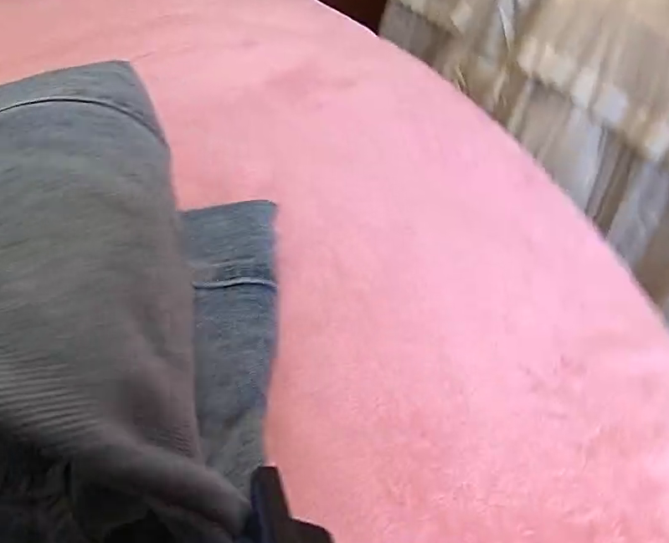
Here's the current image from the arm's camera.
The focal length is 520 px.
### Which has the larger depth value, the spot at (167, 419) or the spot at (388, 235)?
the spot at (388, 235)

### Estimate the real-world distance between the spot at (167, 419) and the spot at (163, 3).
88.4 cm

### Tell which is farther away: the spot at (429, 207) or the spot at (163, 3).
the spot at (163, 3)

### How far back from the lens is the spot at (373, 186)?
31.6 cm

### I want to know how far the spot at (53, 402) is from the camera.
7.6 cm

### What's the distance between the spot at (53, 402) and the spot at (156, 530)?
3.2 cm

